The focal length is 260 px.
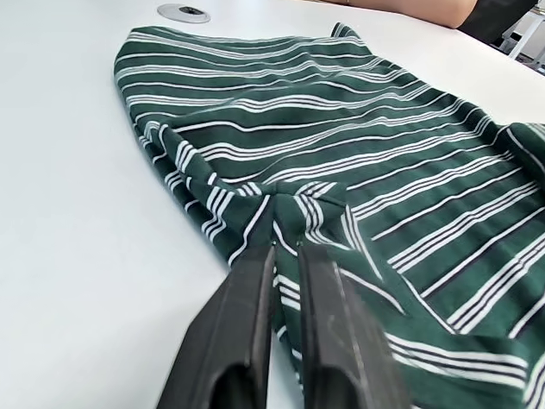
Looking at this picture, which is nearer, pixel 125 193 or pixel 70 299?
pixel 70 299

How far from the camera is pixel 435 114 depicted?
30.1 cm

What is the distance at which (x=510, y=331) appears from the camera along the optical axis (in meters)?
0.128

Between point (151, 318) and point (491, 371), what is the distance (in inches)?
5.32

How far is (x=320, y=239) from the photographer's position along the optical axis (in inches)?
5.35

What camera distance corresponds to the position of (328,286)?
0.218 feet

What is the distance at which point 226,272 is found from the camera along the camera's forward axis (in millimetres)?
123

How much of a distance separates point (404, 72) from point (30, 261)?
41.0 centimetres

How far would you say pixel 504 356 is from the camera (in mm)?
93

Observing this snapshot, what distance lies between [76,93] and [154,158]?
0.097 m

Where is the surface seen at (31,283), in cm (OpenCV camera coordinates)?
(-10.1, 3.3, 10.9)

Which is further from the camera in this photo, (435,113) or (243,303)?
(435,113)

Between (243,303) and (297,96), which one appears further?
(297,96)

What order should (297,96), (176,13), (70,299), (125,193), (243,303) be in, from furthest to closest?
(176,13)
(297,96)
(125,193)
(70,299)
(243,303)

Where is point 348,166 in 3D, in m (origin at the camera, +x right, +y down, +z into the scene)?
(0.057, -0.028, 0.196)

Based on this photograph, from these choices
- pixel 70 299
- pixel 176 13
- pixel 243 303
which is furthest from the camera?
pixel 176 13

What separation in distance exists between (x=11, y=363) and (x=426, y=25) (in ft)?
2.739

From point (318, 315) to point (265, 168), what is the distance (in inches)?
4.98

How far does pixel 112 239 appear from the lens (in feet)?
0.428

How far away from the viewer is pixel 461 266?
0.153 metres

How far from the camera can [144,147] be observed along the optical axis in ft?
0.561

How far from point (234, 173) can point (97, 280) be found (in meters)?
0.091

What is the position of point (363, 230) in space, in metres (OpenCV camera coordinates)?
(0.054, 0.016, 0.155)
